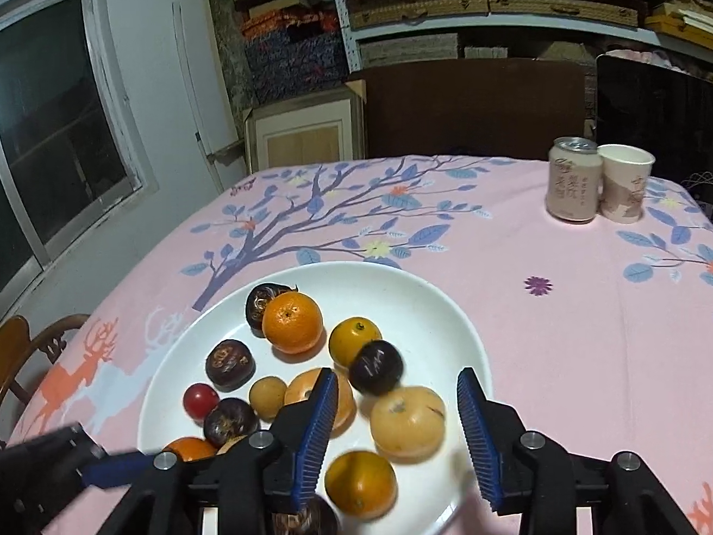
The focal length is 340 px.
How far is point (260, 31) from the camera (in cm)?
115.6
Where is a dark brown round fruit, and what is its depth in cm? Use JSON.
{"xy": [229, 362], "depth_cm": 23.1}
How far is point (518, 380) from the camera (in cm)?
21.9
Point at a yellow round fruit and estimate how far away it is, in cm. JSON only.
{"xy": [349, 335], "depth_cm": 21.8}
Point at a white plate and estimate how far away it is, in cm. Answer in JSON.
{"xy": [437, 340], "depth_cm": 23.3}
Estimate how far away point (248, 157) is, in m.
1.426
